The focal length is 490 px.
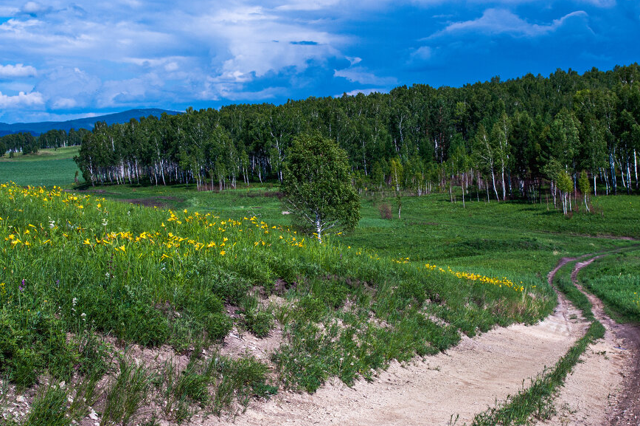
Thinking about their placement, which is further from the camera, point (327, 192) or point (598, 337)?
point (327, 192)

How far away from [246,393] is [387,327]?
14.8ft

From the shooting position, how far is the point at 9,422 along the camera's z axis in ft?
15.6

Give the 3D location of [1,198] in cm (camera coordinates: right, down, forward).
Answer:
(-713, -31, 1142)

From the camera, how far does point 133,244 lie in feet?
29.3

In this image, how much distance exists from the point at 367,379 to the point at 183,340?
3.31 m

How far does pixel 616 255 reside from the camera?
4701 centimetres

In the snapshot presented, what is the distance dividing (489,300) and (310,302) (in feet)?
30.7

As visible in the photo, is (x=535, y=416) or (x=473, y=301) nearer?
(x=535, y=416)

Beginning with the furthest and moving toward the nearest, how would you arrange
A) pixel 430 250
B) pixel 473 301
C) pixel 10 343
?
pixel 430 250, pixel 473 301, pixel 10 343

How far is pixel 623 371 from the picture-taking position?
483 inches

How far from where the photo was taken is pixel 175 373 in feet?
21.6

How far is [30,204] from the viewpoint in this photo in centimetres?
1147

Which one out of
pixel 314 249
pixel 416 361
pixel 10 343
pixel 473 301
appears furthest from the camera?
pixel 473 301

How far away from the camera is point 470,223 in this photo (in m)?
75.1

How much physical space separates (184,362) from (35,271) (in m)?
2.37

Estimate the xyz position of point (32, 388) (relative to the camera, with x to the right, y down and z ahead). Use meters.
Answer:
(-3.03, 1.86, 5.39)

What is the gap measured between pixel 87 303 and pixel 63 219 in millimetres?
4962

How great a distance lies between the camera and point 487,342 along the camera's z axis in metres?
13.3

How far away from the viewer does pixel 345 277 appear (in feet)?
38.1

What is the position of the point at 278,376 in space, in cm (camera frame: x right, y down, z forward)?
(-63, 251, 760)

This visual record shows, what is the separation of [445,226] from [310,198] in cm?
3663

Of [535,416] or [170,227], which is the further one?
[170,227]
